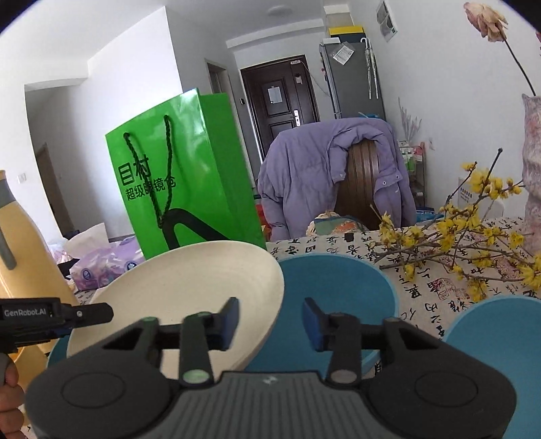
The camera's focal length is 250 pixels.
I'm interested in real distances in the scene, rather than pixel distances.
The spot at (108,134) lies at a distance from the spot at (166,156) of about 0.11 meters.
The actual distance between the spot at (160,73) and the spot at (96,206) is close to 2.06 meters.
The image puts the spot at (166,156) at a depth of 0.27 meters.
